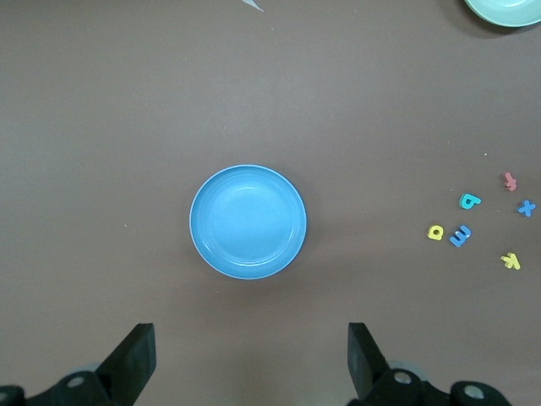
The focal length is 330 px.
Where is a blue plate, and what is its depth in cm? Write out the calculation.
Location: (248, 213)
Endpoints: (189, 222), (306, 222)
Span in pixels = 306 − 189 = 117 px
Physical span ≈ 19.7 cm
Depth = focal length × physical span ÷ span in pixels = 330 × 19.7 ÷ 117 = 55.6 cm
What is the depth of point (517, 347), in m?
0.619
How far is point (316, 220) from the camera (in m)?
0.579
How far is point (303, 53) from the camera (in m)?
0.537
